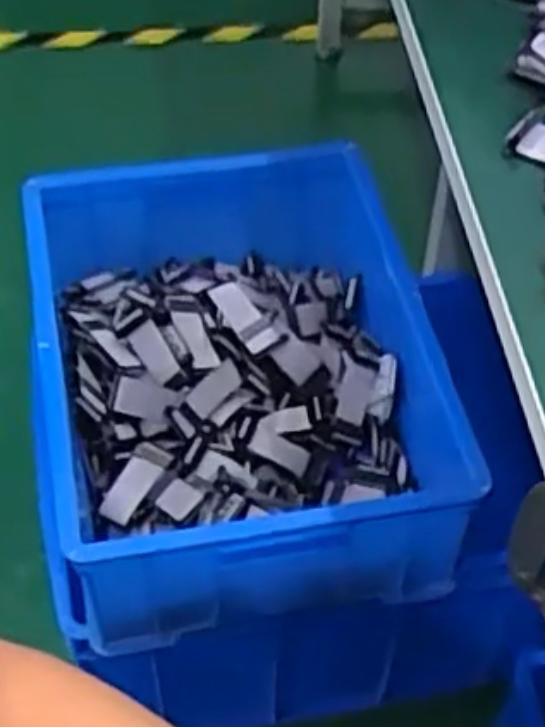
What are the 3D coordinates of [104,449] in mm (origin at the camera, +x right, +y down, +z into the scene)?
(-165, 86, 1046)

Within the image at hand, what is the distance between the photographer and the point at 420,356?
1081 mm

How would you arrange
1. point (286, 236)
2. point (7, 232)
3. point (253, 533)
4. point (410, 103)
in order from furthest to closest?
point (410, 103), point (7, 232), point (286, 236), point (253, 533)

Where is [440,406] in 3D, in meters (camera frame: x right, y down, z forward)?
(0.169, 0.045, 1.066)

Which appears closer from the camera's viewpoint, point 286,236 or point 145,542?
point 145,542

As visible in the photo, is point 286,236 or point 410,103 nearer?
point 286,236

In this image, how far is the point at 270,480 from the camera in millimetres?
1031

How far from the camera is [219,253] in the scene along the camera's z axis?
48.67 inches

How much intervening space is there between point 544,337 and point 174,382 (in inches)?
20.12

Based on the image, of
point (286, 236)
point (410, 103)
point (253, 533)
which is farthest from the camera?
point (410, 103)

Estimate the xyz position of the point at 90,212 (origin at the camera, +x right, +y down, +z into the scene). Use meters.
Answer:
(-0.199, -0.161, 1.203)

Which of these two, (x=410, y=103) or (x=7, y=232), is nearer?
(x=7, y=232)

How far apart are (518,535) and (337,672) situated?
75.2 centimetres

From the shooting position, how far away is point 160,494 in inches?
39.34

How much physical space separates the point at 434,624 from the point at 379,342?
30.4 centimetres

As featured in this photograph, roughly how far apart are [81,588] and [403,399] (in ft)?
1.331

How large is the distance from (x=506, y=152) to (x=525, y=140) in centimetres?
1.6

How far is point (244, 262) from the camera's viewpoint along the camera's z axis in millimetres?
1241

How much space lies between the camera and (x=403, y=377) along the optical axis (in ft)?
3.549

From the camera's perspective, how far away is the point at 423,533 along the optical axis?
0.880 m

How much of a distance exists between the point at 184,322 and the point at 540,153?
48.3cm

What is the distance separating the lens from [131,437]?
104.7 centimetres

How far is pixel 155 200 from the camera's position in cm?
119.3
